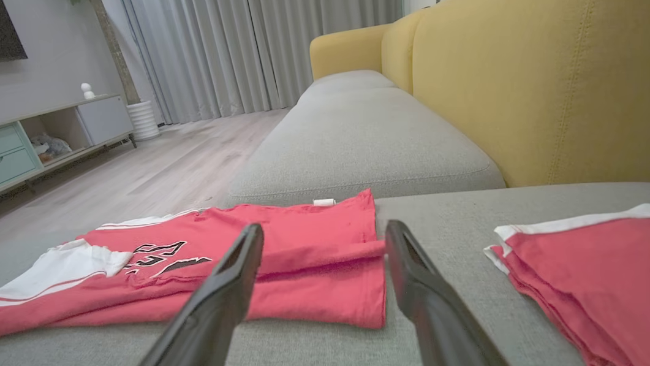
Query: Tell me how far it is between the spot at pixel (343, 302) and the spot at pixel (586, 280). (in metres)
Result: Around 0.156 metres, point to point.
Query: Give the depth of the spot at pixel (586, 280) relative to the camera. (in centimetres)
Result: Somewhere near 18.3 centimetres.
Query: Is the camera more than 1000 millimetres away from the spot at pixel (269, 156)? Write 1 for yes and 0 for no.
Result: 0
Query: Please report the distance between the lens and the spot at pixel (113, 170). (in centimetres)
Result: 220.7 centimetres.
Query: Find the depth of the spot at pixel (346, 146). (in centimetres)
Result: The spot at pixel (346, 146) sits about 66.1 centimetres away.
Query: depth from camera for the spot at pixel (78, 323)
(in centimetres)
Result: Maybe 23.6 centimetres.
